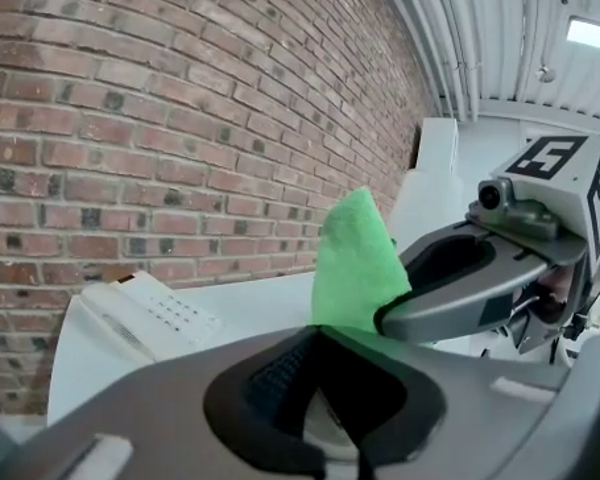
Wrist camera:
> Please compute the straight-line distance between the spot at pixel <460, 83> and the spot at pixel <278, 347>. (Unit: mm) Leave out the unit.
2627
> How much farther away does the spot at pixel <420, 58> sit than the spot at pixel <294, 82>, in mm? Leave out the unit.
681
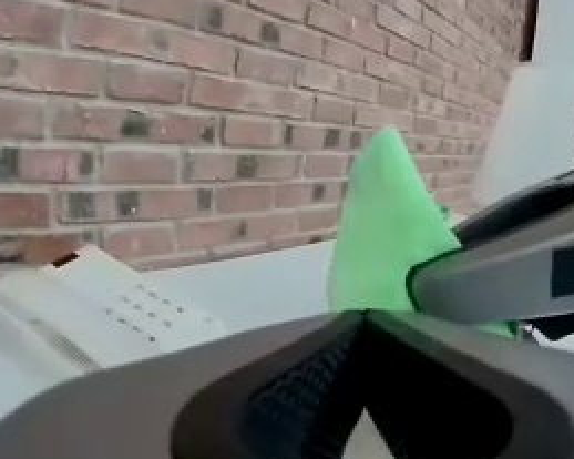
> Please compute the straight-line distance between the spot at pixel <129, 242> and the spot at pixel <495, 240>. (Unit: mm) Leave out the unit.
516
> How much farther away does the spot at pixel <120, 16> sit than the spot at pixel <495, 240>, in mm? Leave out the unit.
268
